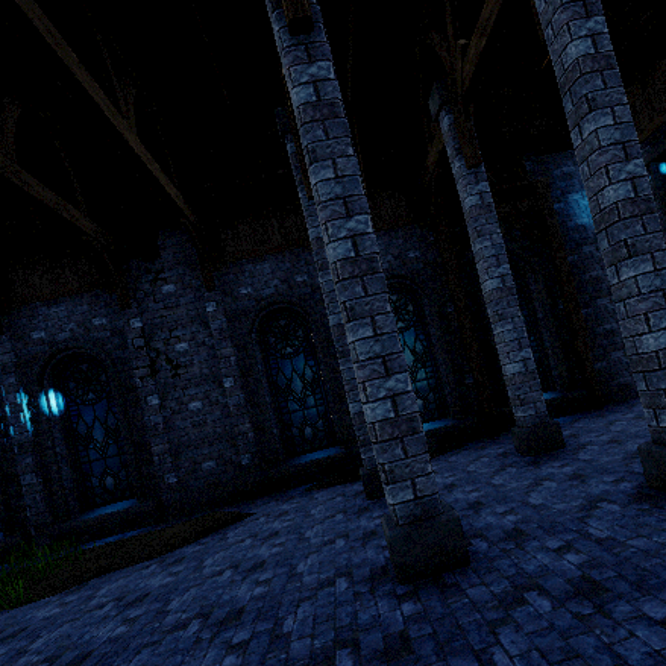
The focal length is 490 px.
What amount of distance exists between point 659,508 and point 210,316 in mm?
10520

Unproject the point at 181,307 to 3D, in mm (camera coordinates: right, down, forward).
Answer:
(-3698, -592, 12707)

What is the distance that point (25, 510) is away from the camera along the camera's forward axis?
474 inches

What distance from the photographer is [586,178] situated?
5351mm

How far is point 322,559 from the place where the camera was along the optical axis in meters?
5.80

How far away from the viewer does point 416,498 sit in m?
4.52

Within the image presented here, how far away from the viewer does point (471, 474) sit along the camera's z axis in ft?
27.2

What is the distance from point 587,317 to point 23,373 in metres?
14.3

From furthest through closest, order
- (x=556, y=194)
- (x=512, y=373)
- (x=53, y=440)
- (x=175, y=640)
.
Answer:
(x=556, y=194) > (x=53, y=440) > (x=512, y=373) > (x=175, y=640)

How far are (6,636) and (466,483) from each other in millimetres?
6500

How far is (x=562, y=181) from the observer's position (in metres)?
13.1

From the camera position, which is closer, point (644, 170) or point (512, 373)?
point (644, 170)

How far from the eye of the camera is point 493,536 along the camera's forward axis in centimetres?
495

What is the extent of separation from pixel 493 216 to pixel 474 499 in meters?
5.34

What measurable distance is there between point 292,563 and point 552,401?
28.3 ft

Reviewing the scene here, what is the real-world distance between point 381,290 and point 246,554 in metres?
4.55

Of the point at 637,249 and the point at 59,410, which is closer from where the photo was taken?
the point at 637,249

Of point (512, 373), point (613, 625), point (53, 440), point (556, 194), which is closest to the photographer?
point (613, 625)

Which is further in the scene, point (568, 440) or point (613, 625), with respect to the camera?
point (568, 440)

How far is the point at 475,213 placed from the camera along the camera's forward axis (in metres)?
9.11

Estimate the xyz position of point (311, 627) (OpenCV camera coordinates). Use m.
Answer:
(-0.17, 2.52, 4.02)

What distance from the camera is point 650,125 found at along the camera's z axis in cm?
1029

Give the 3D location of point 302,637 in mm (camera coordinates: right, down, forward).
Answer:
(-240, 2520, 3878)
